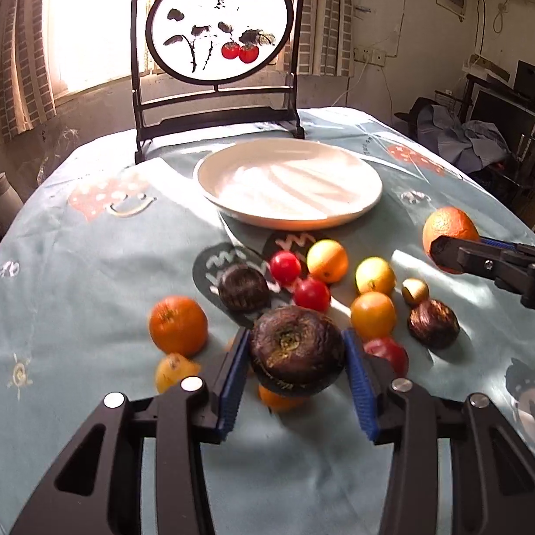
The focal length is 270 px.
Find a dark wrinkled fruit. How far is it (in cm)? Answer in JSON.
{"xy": [297, 347], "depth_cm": 10.4}
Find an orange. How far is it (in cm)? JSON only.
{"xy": [178, 324], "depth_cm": 17.1}
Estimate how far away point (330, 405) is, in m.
0.169
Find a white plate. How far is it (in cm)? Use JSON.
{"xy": [282, 184], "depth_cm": 36.8}
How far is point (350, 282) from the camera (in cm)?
25.5
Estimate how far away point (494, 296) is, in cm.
24.0
